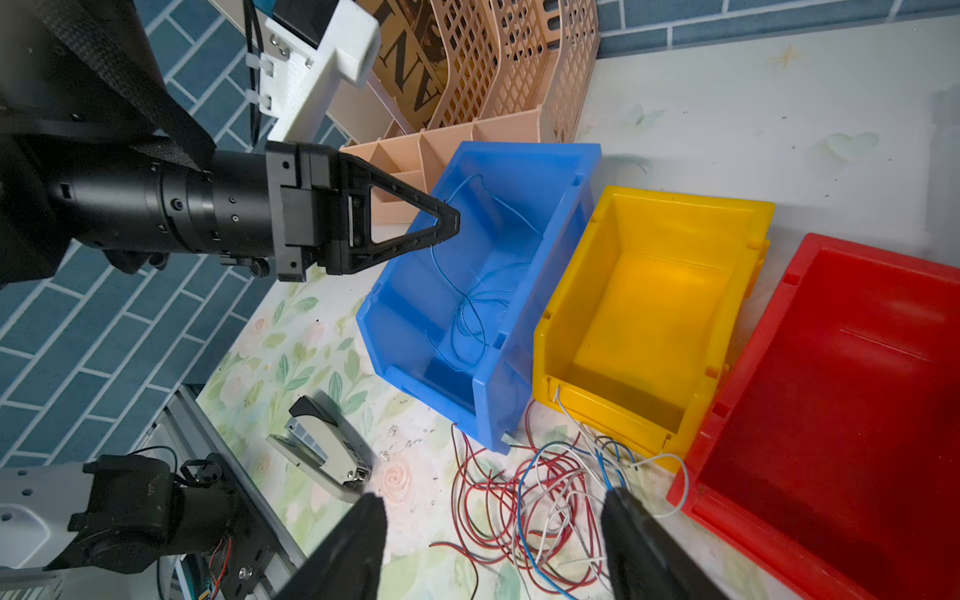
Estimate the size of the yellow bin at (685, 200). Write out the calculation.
Physical span ~ 18.4 cm
Edge pixels: (595, 428), (707, 197)
Span in the image = sqrt((707 - 595)**2 + (428 - 197)**2) = 257 px
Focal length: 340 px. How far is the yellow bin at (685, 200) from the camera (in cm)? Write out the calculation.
Depth = focal length * physical span / span in the image = 340 * 18.4 / 257 = 24.3 cm
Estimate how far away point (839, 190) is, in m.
0.29
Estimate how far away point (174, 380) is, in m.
0.58
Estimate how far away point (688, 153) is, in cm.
37.1
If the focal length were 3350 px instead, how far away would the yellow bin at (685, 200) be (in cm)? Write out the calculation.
Depth = focal length * physical span / span in the image = 3350 * 18.4 / 257 = 239.8 cm
